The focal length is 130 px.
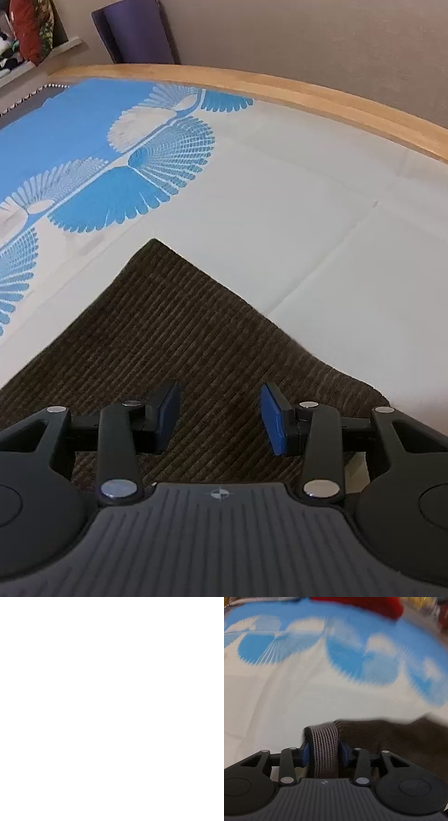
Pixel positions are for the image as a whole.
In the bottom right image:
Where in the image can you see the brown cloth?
(407, 743)

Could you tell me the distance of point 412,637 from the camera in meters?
0.566

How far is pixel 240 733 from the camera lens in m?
0.197

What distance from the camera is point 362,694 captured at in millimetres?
299

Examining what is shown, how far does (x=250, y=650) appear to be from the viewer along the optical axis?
286mm

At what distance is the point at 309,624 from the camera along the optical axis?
1.266 ft

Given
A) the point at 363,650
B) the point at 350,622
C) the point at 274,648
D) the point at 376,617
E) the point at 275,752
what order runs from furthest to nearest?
1. the point at 376,617
2. the point at 350,622
3. the point at 363,650
4. the point at 274,648
5. the point at 275,752

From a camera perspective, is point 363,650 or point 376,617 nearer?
point 363,650

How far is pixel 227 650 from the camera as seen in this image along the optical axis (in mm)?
271

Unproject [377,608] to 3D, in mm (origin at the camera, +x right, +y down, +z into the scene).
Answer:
(258, -600, 561)

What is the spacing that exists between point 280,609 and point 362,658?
452 millimetres

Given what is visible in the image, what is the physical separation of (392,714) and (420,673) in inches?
11.00

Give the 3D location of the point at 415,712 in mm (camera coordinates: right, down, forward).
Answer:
(230, 7, 323)

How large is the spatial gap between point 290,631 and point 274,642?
73 mm

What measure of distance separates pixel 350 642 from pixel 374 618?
1.135 feet

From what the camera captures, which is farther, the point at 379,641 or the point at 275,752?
the point at 379,641

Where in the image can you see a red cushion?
[363,604]

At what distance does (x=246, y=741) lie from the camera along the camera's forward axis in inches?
7.67

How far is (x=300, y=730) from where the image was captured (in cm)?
23.1
